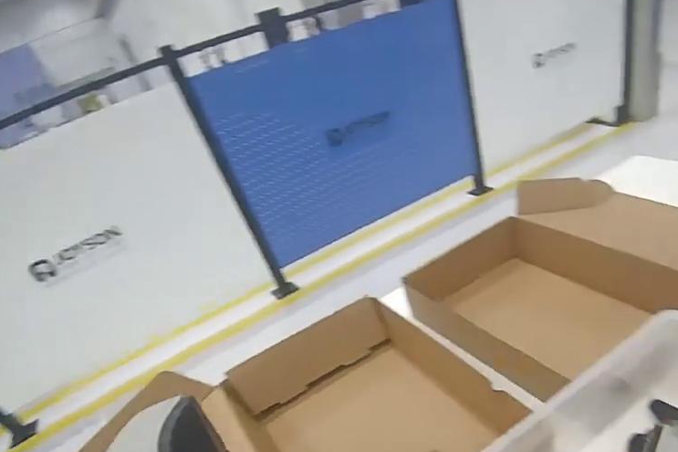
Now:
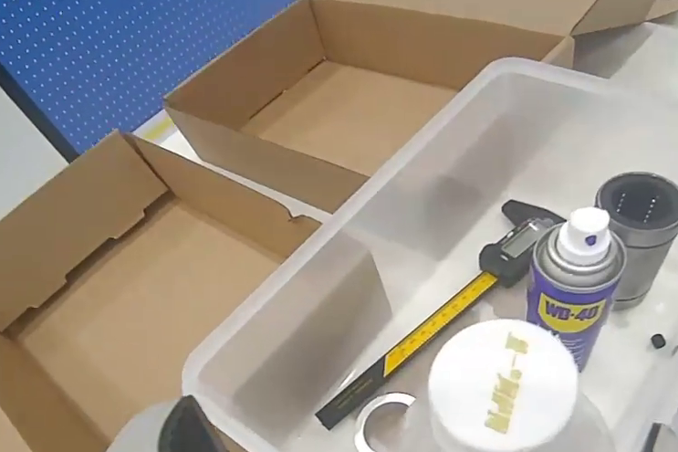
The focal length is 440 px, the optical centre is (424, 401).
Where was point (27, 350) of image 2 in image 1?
[269, 433]
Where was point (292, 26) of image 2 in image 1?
[496, 234]
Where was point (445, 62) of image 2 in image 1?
[610, 278]
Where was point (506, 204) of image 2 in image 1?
[654, 402]
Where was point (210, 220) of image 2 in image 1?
[415, 365]
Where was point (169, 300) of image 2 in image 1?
[378, 420]
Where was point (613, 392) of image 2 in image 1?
out of view
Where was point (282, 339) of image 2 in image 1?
out of view
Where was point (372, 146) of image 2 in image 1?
[546, 332]
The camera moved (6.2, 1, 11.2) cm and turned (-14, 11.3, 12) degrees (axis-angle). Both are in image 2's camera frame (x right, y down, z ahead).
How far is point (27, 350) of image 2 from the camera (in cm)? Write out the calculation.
In image 1: (269, 433)
Lens distortion: too large to triangulate
Depth ≈ 37.2 cm
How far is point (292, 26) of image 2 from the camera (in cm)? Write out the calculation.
In image 1: (496, 234)
Lens distortion: too large to triangulate
Depth ≈ 46.3 cm
